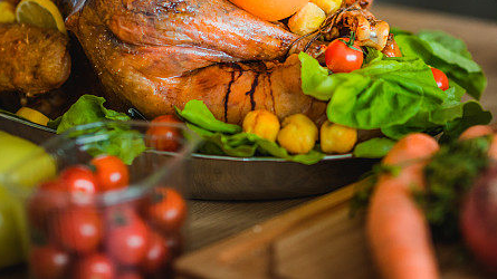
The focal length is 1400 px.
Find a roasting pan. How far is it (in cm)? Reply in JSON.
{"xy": [219, 165], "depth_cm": 91.5}
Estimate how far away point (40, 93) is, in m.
1.014
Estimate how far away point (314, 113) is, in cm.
94.9
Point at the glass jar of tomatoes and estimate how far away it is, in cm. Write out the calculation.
Position in the image: (108, 203)
Edge pixels: (30, 268), (191, 138)
Span in pixels = sqrt((191 - 30)**2 + (268 - 138)**2) = 207 px
Actual span ~ 11.7 cm
Depth = focal length * actual span / span in pixels = 1400 * 11.7 / 207 = 79.1 cm
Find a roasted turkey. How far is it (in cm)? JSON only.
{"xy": [158, 5], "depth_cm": 97.1}
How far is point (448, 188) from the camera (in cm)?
81.0
